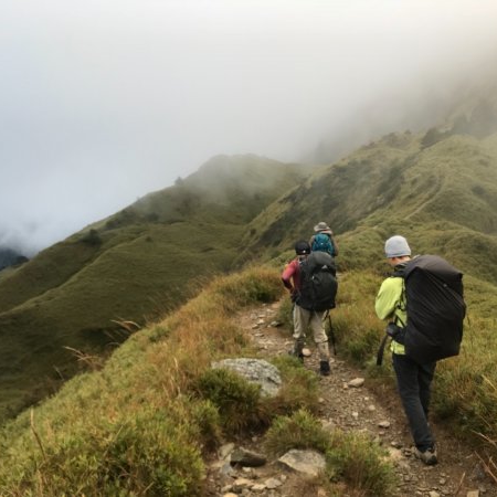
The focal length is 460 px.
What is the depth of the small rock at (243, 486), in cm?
518.8
